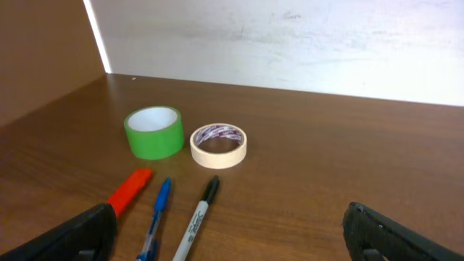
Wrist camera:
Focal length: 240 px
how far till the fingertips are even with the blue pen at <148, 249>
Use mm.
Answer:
89 mm
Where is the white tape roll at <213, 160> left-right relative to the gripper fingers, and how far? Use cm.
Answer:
Left 2.7 cm
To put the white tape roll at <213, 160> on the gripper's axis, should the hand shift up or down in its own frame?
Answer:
Down
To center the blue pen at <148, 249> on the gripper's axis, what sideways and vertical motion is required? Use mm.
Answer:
Left 84 mm, down 140 mm
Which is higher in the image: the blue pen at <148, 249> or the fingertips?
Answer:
The fingertips
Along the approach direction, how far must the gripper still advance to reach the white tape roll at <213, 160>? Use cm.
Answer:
21.8 cm
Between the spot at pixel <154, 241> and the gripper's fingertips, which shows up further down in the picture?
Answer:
The spot at pixel <154, 241>
